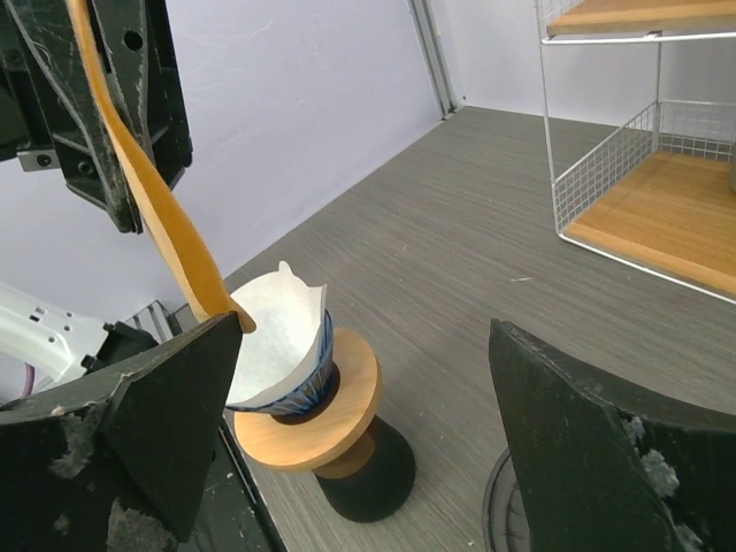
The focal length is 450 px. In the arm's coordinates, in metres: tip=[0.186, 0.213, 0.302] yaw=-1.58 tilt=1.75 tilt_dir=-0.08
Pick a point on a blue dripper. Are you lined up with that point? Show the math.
Blue dripper: at (313, 381)
Going straight down, the gripper lands: below the picture
Offset right in the picture ≈ -0.077 m
Offset up in the picture ≈ 0.075 m
Picture right, in the arm's axes = (cos(yaw), sin(yaw)) = (cos(-1.58), sin(-1.58)) = (-0.009, -1.000)
Picture up, in the arm's axes = (-sin(yaw), cos(yaw)) = (1.000, -0.009)
Move = offset right × picture right + offset up × picture up = -0.077 × (-0.009, -1.000) + 0.075 × (1.000, -0.009) = (0.076, 0.076) m
Target = tip + move = (0.186, 0.213) + (0.076, 0.076) = (0.262, 0.289) m
Distance to move = √(0.076² + 0.076²) = 0.107 m
Lined up (within 0.02 m)? 0.107 ≥ 0.02, so no
